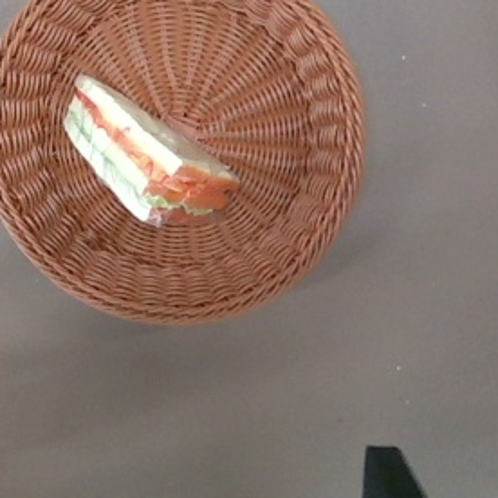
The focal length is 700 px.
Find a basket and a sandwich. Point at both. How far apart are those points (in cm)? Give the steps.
Basket: at (184, 24), depth ≈ 55.0 cm
Sandwich: at (165, 177), depth ≈ 47.1 cm
Gap across the image ≈ 12.7 cm
Depth gap = 55.0 − 47.1 = 7.9 cm
Total distance = √(gap across the image² + depth gap²) = √(12.7² + 7.9²) = 15.0 cm
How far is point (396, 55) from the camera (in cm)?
56.8
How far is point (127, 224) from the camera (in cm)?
59.1
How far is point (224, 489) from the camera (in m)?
0.67
